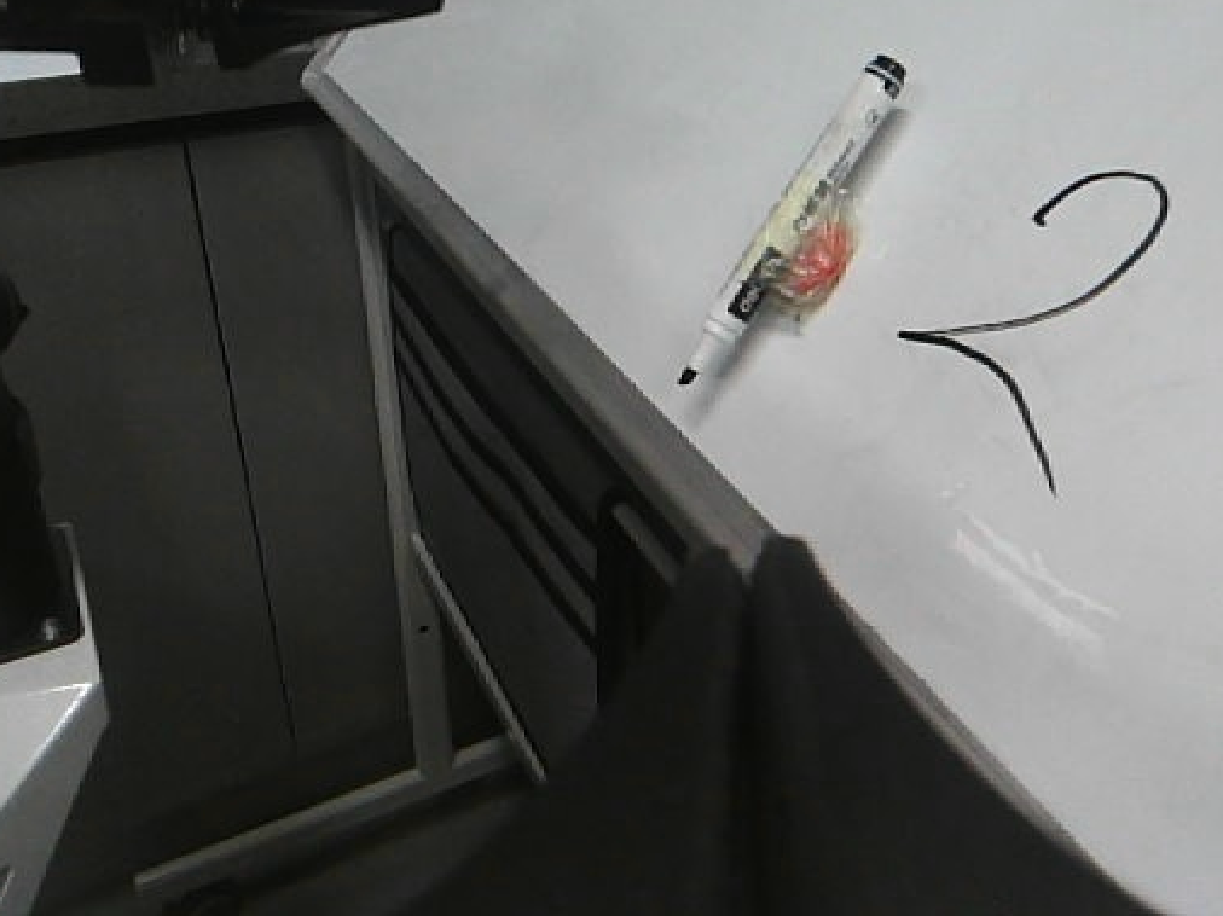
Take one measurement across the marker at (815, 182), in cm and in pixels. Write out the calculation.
Actual size: about 13.8 cm
Edges: (685, 383), (895, 61)
Size in the image = sqrt((895 - 685)^2 + (383 - 61)^2) = 384 px
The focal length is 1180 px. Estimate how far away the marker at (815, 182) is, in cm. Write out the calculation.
Distance from the camera = focal length * actual size / size in the image = 1180 * 13.8 / 384 = 42.4 cm
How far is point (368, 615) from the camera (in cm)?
120.3
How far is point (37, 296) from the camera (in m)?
0.903
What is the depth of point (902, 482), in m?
0.363
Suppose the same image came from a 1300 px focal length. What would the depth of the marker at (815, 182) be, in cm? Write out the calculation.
Distance from the camera = focal length * actual size / size in the image = 1300 * 13.8 / 384 = 46.7 cm
